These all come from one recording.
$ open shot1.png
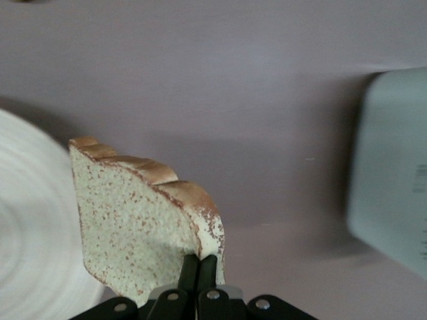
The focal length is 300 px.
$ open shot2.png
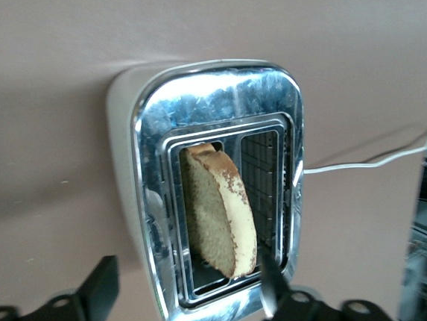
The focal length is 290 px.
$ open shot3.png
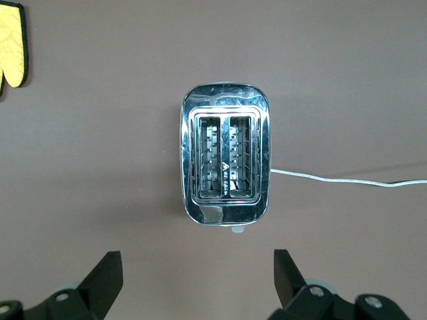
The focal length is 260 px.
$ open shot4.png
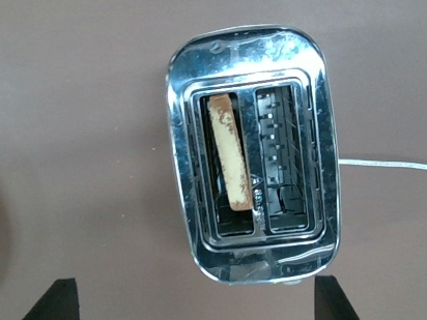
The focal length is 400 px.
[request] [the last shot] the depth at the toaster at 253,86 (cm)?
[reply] 36.0 cm, roughly.
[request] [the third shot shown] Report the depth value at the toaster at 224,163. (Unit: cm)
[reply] 44.2 cm from the camera.
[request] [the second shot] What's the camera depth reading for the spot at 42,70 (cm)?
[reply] Roughly 30.4 cm.
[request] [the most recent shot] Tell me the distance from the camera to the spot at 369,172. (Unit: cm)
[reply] It's roughly 54.7 cm from the lens.
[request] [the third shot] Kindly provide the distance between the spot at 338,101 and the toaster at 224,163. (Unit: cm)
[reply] Straight line: 35.1 cm.
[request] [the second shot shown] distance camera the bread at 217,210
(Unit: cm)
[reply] I'd say 19.6 cm.
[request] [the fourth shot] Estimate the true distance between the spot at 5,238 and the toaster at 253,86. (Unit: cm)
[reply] approx 46.7 cm
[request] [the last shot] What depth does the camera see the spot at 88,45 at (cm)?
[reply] Roughly 54.2 cm.
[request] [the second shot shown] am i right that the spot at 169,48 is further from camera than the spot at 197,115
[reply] Yes.
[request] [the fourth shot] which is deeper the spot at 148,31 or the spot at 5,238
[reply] Farther: the spot at 5,238
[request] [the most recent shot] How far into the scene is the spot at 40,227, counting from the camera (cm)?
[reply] I'd estimate 60.3 cm.
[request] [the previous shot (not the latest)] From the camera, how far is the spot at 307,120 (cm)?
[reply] 61.0 cm from the camera.
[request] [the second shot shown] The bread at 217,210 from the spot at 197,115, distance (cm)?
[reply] 6.8 cm
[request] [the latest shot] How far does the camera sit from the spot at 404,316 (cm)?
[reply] The depth is 58.7 cm.
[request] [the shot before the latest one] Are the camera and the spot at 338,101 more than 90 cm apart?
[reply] No.
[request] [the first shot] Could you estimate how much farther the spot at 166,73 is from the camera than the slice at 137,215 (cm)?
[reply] Around 15.8 cm deeper.
